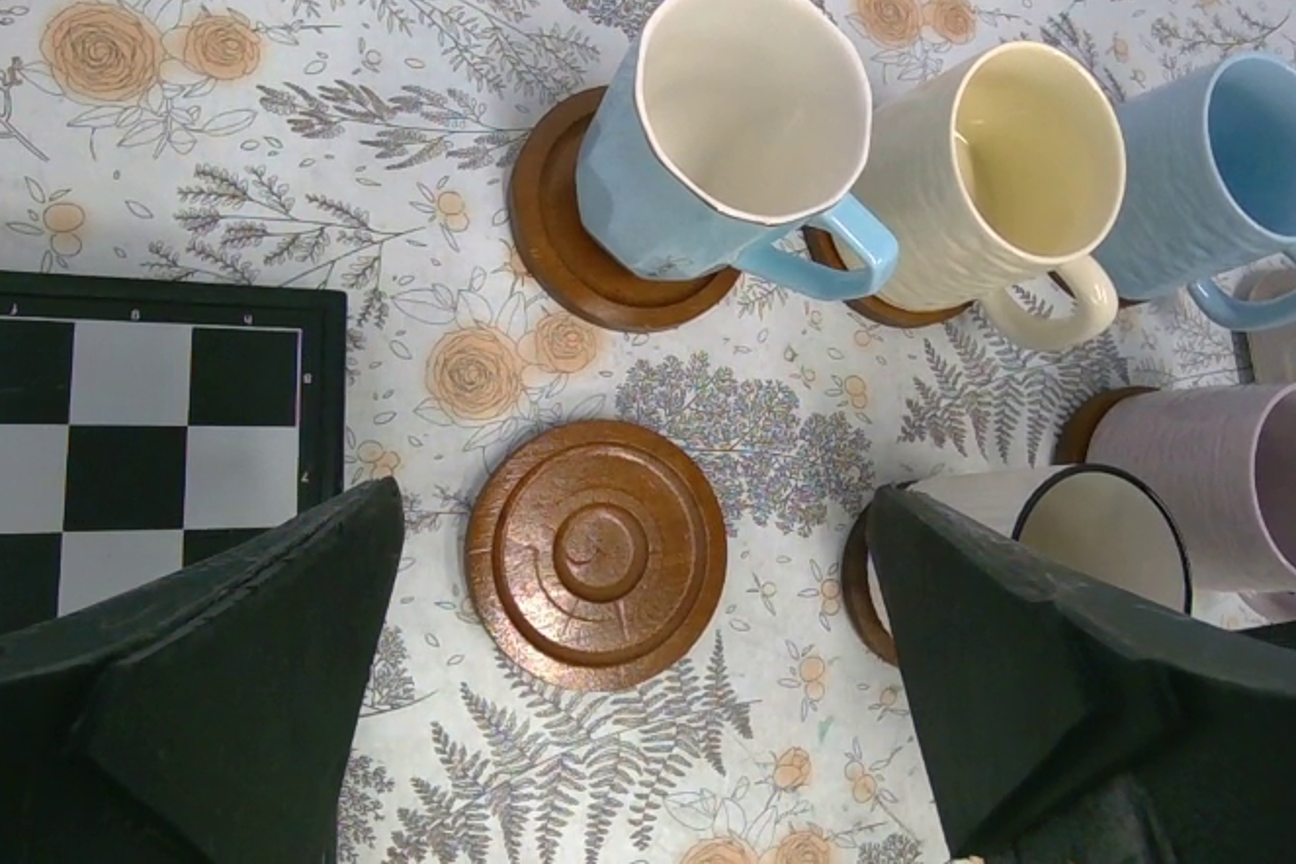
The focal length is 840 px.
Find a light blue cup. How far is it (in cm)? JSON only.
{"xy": [728, 131], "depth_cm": 33.3}
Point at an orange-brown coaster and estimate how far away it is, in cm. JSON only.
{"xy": [595, 530], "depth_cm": 34.7}
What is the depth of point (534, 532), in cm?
33.6
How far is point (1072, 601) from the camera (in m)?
0.09
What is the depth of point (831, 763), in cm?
37.7
